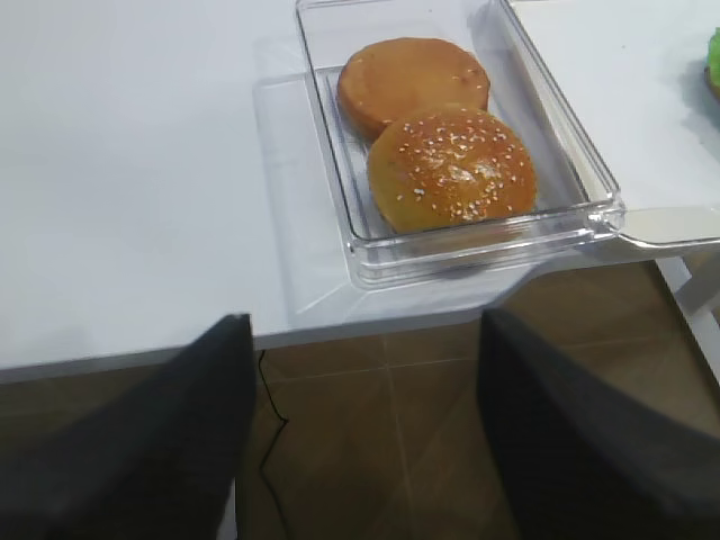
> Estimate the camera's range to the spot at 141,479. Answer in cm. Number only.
6.2
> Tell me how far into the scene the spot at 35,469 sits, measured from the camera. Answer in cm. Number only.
6.0
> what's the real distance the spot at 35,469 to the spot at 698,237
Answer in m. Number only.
0.337
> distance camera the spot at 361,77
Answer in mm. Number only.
356
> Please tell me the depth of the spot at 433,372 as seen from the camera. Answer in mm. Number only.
1154
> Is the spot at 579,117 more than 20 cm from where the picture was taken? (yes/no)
yes
